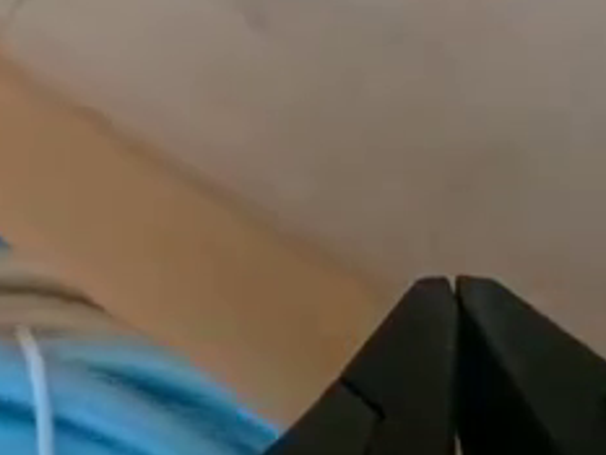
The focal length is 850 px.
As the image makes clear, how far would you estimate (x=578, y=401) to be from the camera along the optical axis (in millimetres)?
70

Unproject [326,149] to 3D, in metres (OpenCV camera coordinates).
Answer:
(0.005, -0.015, 0.154)

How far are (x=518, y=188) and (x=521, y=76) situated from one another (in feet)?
0.068

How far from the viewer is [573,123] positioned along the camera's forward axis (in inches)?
5.84

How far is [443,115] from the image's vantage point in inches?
5.92

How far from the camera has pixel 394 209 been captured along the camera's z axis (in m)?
0.157

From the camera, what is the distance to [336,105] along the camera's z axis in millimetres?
152

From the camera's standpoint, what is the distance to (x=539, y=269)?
0.158 metres

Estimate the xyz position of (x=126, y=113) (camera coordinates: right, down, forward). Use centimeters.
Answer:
(-3.2, -2.1, 15.6)

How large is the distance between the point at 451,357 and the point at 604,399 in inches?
0.60

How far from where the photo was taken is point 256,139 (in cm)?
15.5

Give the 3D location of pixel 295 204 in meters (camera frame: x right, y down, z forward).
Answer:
(-0.001, -0.005, 0.158)

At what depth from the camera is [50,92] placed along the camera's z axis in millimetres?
154

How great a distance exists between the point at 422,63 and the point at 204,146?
0.043 meters

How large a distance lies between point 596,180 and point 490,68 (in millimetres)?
29

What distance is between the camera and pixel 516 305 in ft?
0.303

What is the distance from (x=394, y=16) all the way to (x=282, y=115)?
27mm

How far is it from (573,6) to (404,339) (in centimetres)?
8.5
